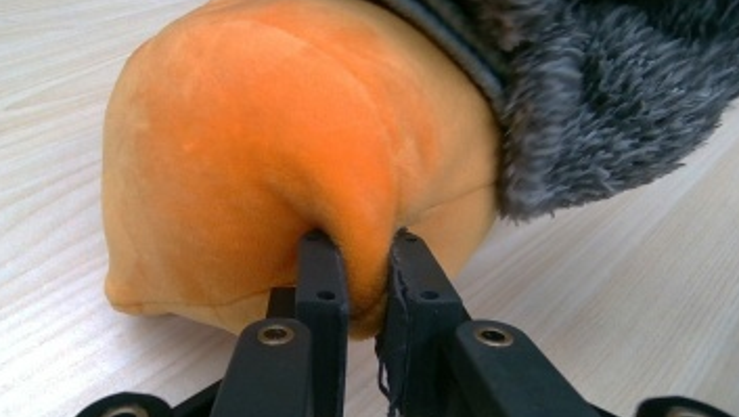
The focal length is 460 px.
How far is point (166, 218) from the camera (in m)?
0.098
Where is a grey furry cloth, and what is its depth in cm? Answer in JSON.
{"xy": [612, 70], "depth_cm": 10.6}
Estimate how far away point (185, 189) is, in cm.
9.3
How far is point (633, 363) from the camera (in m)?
0.190
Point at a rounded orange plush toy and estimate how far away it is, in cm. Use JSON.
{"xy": [356, 116], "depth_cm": 8.4}
